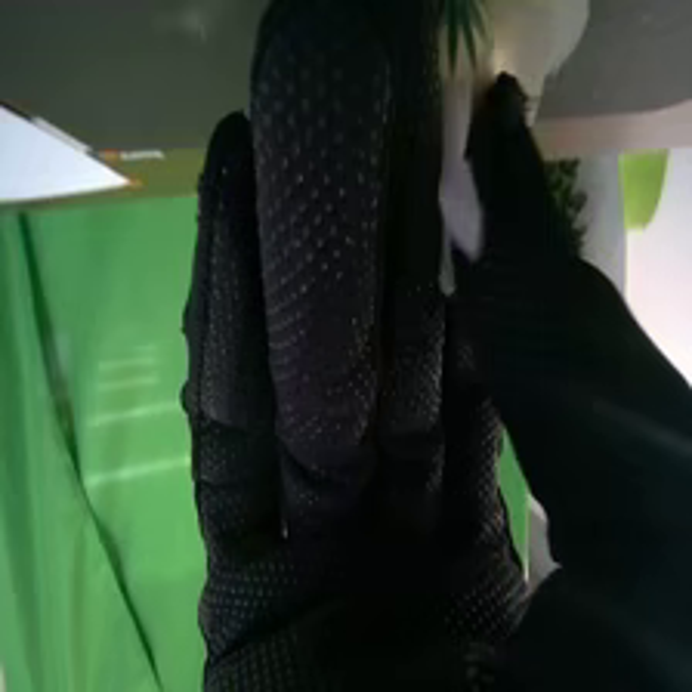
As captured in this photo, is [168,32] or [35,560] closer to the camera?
[168,32]

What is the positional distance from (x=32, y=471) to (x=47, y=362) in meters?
0.202

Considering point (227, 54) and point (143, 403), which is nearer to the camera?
point (227, 54)

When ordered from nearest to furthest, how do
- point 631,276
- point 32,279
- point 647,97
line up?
point 647,97 < point 32,279 < point 631,276

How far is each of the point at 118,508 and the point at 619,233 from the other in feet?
9.703

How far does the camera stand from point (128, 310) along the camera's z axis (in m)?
1.102

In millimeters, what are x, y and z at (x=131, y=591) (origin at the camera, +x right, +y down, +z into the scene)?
(-748, 478, 1186)

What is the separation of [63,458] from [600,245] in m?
3.109

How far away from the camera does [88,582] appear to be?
1.130 m

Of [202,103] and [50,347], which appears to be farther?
[50,347]

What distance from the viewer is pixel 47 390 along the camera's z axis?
1053 mm

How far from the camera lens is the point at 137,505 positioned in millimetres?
1163

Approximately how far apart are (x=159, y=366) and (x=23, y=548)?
0.520 meters

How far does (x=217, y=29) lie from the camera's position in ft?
0.419

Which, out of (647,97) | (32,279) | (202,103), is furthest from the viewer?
(32,279)

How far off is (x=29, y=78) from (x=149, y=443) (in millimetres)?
1182

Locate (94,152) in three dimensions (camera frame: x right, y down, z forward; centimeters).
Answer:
(-15.2, -6.4, 20.6)

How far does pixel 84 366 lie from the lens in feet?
3.548

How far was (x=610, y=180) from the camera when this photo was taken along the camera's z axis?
2371 mm

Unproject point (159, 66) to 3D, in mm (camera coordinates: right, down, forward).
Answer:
(-78, -64, 143)

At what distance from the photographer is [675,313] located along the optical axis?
2309 mm

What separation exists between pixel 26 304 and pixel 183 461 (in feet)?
1.693

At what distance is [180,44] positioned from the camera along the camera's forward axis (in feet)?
0.434
